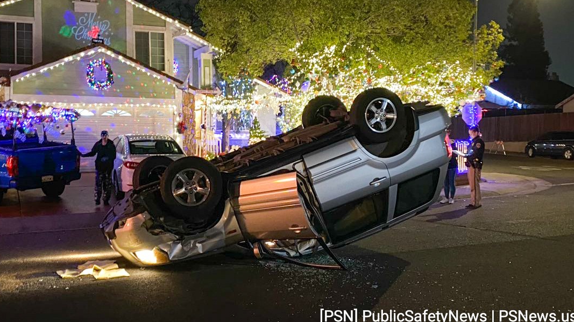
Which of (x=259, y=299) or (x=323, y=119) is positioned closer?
(x=259, y=299)

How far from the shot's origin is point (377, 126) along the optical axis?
6.42 meters

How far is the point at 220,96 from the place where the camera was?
23898mm

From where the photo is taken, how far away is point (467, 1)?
18.7 m

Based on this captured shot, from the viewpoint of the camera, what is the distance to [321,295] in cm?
573

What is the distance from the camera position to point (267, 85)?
24.9 m

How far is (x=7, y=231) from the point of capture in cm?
972

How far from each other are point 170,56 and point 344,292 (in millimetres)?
18087

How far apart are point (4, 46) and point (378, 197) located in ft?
60.5

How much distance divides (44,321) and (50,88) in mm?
15648

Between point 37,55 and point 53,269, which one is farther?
point 37,55

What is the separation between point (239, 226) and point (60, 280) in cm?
213

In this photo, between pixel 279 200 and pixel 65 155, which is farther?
pixel 65 155

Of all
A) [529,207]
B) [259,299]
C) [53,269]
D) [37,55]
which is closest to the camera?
[259,299]

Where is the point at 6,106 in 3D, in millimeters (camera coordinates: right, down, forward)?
(-6610, -1281, 13043)

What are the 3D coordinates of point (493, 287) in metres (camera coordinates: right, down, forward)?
(2.17, 1.33, 5.96)

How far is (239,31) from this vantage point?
18.7 m

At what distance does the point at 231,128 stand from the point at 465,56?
37.8ft

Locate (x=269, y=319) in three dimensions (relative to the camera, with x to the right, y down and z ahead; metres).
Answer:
(-0.16, 1.43, 5.05)

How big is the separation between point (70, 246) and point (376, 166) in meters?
4.88

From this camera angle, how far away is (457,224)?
9.71 m

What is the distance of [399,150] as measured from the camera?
6.50m

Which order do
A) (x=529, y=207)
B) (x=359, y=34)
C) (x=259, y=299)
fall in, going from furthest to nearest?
(x=359, y=34)
(x=529, y=207)
(x=259, y=299)
